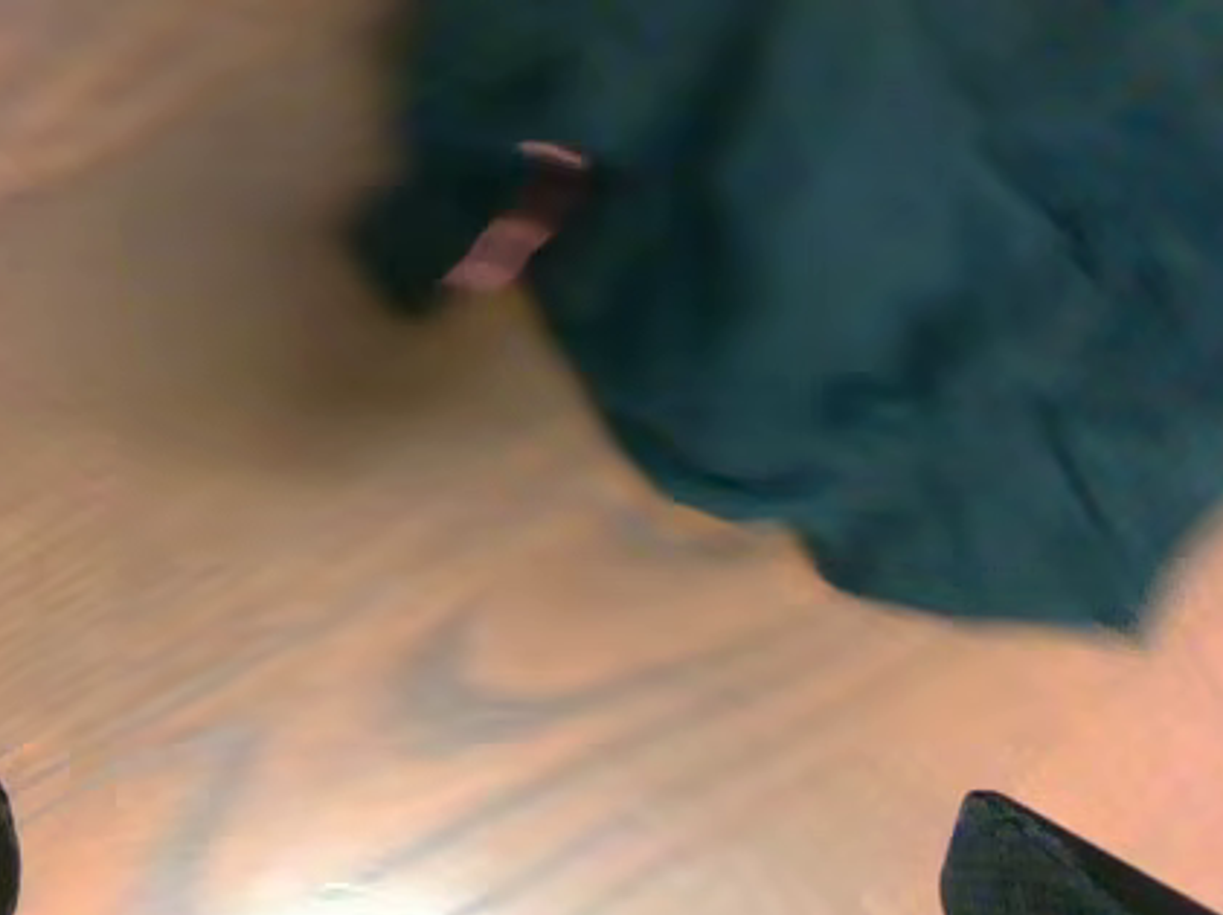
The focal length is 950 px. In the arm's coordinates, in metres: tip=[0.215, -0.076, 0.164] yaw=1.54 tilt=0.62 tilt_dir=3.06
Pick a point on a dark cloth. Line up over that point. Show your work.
Dark cloth: at (974, 271)
Where the gripper would land: (460, 756)
Offset right in the image ≈ 0.156 m
Offset up in the image ≈ 0.145 m
Image right, in the arm's axes = (cos(yaw), sin(yaw)) = (cos(1.54), sin(1.54)) = (0.031, 1.000)
Image up, in the arm's axes = (-sin(yaw), cos(yaw)) = (-1.000, 0.031)
Move = offset right · image right + offset up · image up = 0.156 · (0.031, 1.000) + 0.145 · (-1.000, 0.031) = (-0.140, 0.160) m
Goal = tip + move = (0.215, -0.076) + (-0.140, 0.160) = (0.075, 0.084) m
Length of the move = √((-0.140)² + 0.160²) = 0.213 m
Already lined up (within 0.02 m)? 0.213 ≥ 0.02, so no
